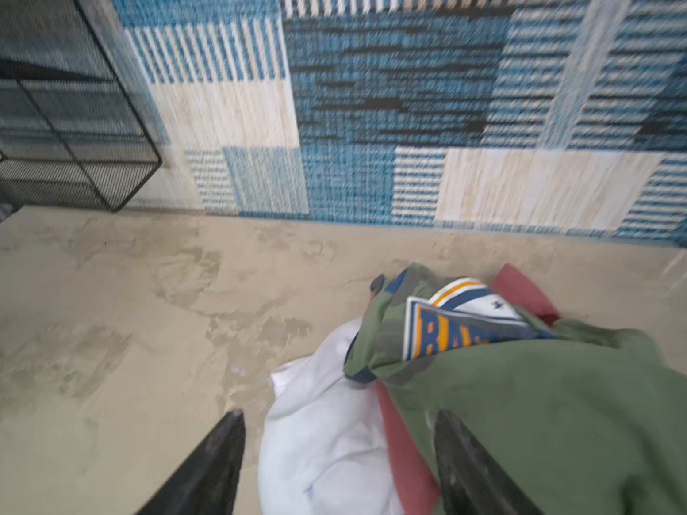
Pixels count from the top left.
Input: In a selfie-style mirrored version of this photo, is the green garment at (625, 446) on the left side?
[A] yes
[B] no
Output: A
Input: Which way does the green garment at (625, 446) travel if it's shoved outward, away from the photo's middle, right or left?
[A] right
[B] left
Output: A
